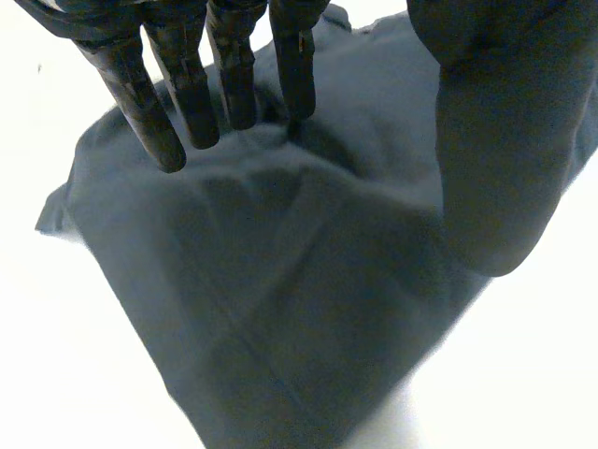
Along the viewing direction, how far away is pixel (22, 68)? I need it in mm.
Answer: Roughly 587 mm.
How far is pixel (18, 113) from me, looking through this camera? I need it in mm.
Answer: Depth: 606 mm.
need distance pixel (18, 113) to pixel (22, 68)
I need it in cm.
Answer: My estimate is 7.3 cm.
